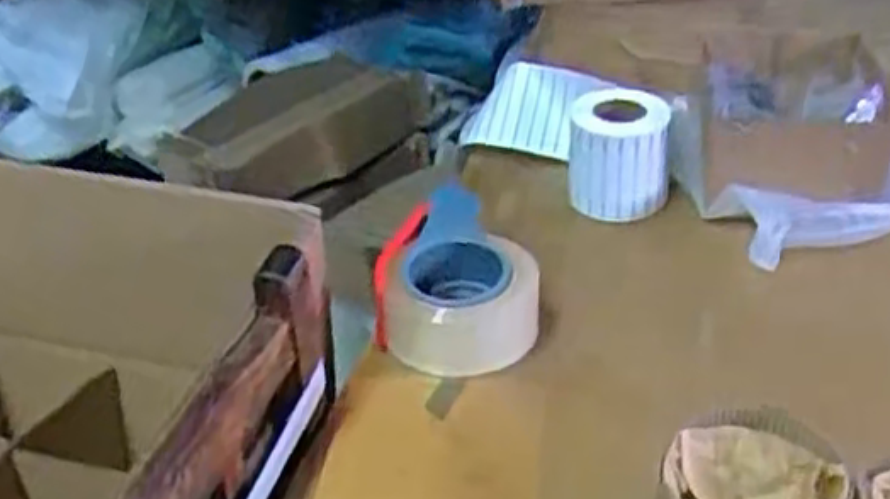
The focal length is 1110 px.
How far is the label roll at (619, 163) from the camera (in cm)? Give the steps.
Edge pixels: (619, 87), (619, 223)
Physical size ≈ 11.5 cm
Apparent size = 223 - 87 = 136 px
Distance from the camera = focal length × physical size / apparent size = 1110 × 11.5 / 136 = 93.9 cm
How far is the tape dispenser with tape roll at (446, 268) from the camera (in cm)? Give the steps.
Edge pixels: (453, 181), (455, 379)
Physical size ≈ 15.0 cm
Apparent size = √((455 - 453)² + (379 - 181)²) = 198 px
Distance from the camera = focal length × physical size / apparent size = 1110 × 15.0 / 198 = 84.1 cm
